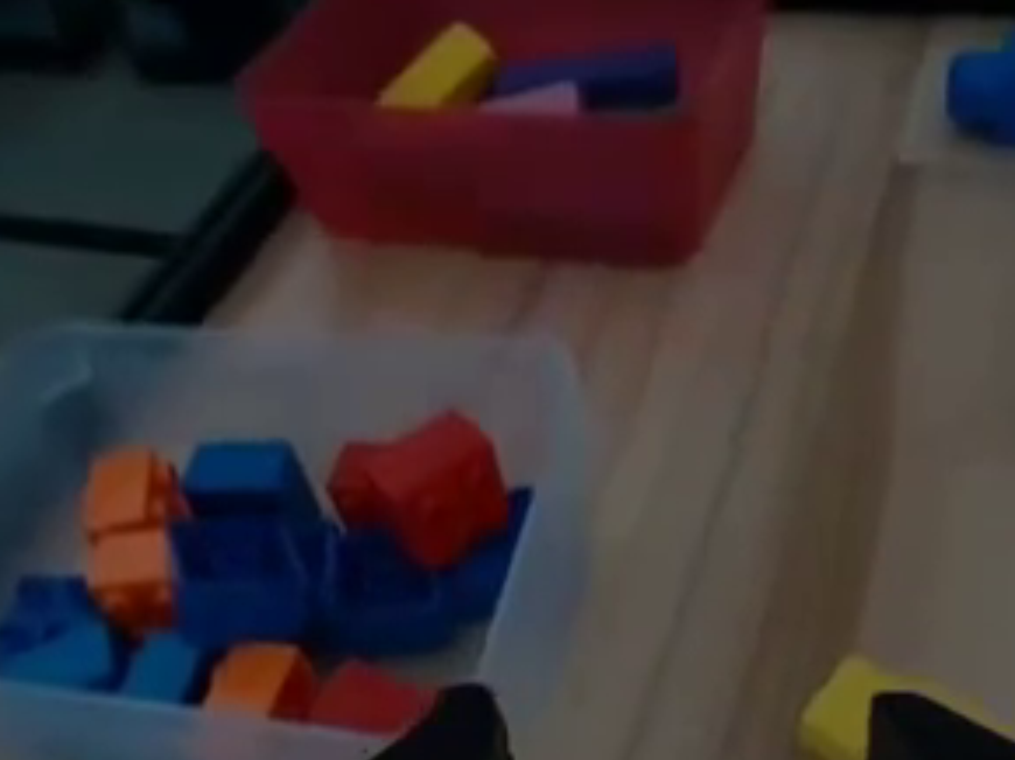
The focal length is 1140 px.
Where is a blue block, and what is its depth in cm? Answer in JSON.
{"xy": [246, 474], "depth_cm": 34.5}
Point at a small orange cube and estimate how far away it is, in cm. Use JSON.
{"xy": [260, 681], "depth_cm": 29.5}
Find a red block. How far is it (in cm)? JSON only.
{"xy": [439, 488], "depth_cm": 30.5}
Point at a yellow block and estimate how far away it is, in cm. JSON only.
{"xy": [446, 75], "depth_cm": 47.6}
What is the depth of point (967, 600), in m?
0.318
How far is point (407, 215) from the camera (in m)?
0.447
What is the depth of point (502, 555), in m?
0.323
